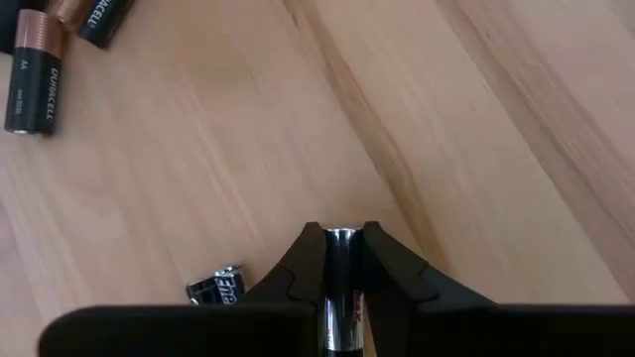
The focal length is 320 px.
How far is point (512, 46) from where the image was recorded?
90 millimetres

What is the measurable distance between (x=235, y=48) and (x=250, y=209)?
0.167 ft

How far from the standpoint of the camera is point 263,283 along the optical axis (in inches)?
2.56

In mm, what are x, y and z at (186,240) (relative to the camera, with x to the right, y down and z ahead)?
(-42, 18, 100)

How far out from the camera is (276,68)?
0.324ft

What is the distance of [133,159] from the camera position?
10.3cm

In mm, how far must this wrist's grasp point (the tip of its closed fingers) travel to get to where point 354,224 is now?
17

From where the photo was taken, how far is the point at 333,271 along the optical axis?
0.090 meters

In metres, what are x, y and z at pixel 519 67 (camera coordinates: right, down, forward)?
(0.056, -0.032, 0.090)

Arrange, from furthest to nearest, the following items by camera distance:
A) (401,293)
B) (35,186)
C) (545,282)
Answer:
(35,186)
(545,282)
(401,293)

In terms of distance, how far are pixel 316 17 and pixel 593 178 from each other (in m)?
0.091

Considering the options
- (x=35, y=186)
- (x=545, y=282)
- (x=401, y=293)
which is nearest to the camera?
(x=401, y=293)

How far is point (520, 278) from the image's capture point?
3.44 inches

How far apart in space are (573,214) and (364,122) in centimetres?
6.2

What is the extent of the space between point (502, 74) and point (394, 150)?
0.122ft

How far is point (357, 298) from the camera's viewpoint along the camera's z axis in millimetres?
91

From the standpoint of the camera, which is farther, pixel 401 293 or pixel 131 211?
pixel 131 211

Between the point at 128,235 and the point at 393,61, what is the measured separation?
9.9cm

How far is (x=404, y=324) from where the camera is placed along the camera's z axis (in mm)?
65

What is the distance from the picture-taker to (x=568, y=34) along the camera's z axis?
0.089 m

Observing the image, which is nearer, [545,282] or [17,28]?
[545,282]

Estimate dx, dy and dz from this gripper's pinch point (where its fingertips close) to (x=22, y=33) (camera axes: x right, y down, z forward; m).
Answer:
(-0.113, -0.070, 0.000)

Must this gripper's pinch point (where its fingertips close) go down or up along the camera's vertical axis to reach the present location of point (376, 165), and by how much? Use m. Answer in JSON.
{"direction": "up", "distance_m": 0.024}

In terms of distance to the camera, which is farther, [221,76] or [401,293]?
[221,76]

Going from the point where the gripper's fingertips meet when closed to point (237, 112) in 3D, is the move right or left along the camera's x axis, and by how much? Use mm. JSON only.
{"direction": "left", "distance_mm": 36}

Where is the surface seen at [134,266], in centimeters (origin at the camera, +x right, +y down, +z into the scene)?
(-5.9, 2.7, 10.2)
